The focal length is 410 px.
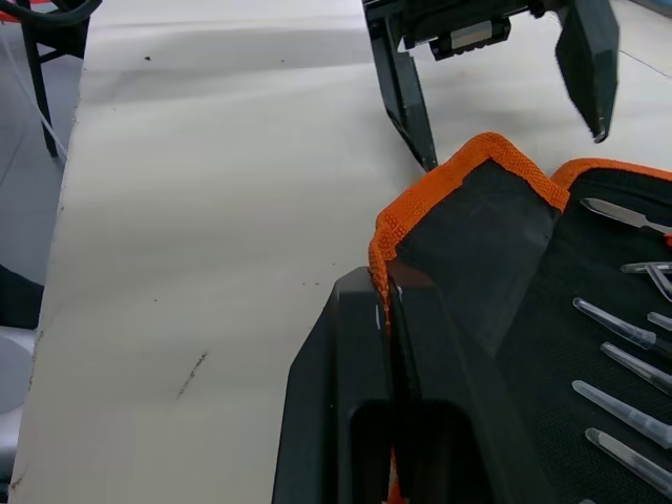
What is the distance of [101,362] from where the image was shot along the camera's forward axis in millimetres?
119

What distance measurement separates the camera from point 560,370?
0.409ft

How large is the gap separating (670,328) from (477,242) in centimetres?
7.2

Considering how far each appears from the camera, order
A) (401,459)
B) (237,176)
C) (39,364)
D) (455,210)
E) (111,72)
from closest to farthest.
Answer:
(401,459) < (39,364) < (455,210) < (237,176) < (111,72)

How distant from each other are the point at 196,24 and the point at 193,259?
0.239 meters

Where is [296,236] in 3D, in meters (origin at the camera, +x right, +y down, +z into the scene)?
(-0.015, -0.005, 0.158)

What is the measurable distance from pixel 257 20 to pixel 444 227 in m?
0.267

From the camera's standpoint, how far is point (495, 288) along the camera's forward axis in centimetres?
13.5

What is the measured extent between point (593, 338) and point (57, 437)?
0.524ft

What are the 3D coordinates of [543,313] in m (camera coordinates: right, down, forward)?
(0.069, 0.021, 0.136)

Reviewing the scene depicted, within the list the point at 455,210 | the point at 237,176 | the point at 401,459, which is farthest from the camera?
the point at 237,176

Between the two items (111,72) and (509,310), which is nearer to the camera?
(509,310)

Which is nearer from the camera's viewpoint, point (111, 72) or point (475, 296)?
point (475, 296)

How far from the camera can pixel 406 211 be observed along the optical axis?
12.6cm

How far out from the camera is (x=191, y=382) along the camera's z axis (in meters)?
0.117

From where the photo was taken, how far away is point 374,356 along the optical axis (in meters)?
0.063

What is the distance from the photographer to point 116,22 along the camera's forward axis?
0.972 ft

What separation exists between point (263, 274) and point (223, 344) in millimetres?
30

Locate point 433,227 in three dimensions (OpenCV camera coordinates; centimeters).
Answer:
(3.3, -0.7, 13.7)

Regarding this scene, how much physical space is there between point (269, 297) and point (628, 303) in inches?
5.00

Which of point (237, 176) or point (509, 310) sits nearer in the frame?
point (509, 310)

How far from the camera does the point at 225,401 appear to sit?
4.47 inches

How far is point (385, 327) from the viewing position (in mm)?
69
